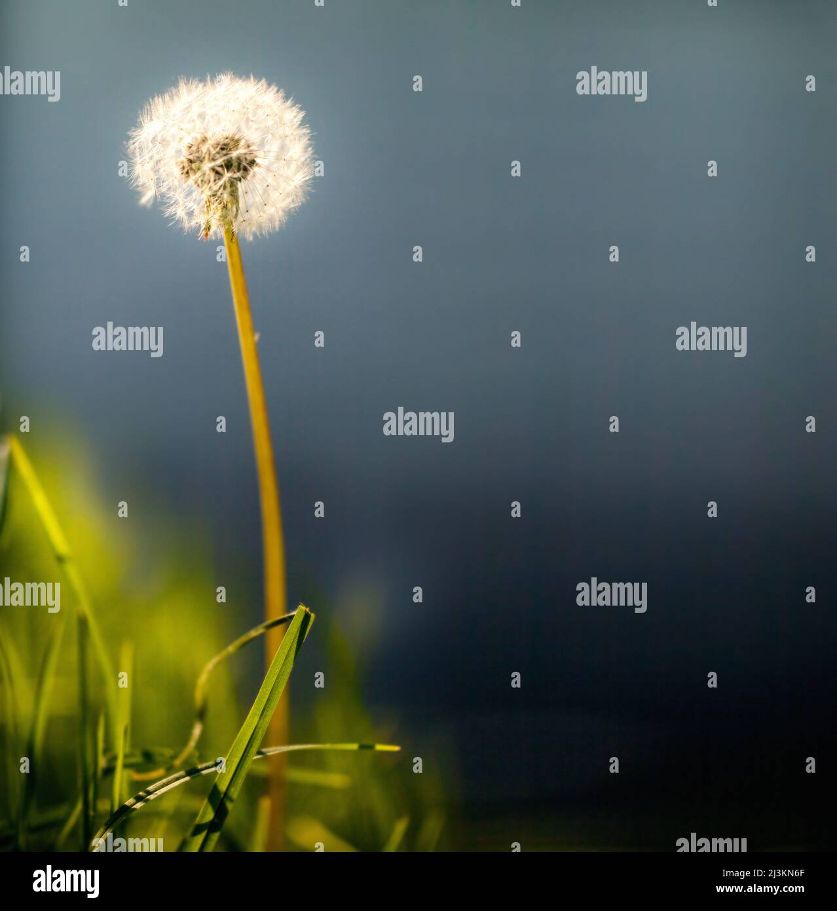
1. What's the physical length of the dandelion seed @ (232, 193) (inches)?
7.2
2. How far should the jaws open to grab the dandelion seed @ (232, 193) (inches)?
1.5
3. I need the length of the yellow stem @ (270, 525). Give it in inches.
6.0
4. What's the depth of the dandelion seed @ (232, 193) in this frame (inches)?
9.4
